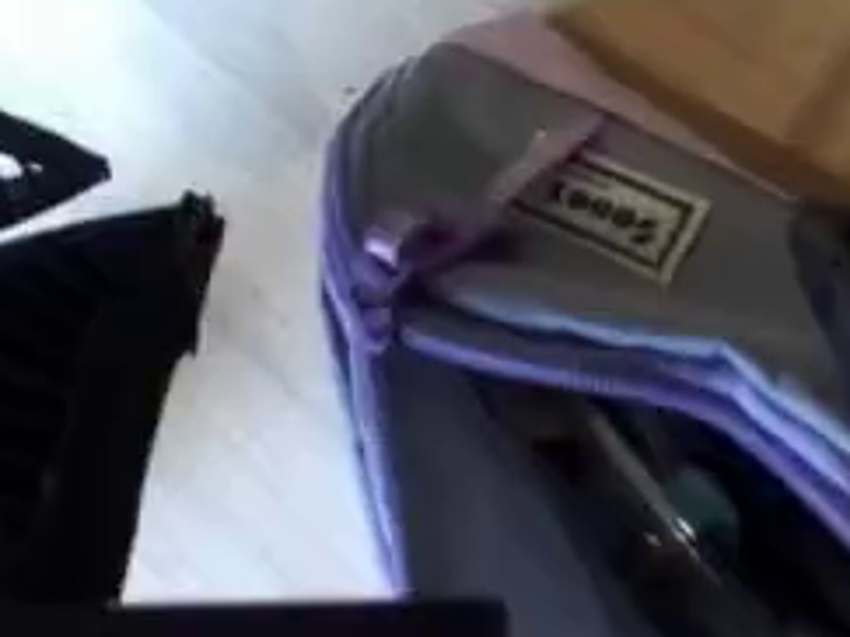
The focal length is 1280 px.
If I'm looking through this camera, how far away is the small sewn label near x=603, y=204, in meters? Close to 0.254 m.
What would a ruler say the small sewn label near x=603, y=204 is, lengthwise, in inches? It comes to about 1.2 in.
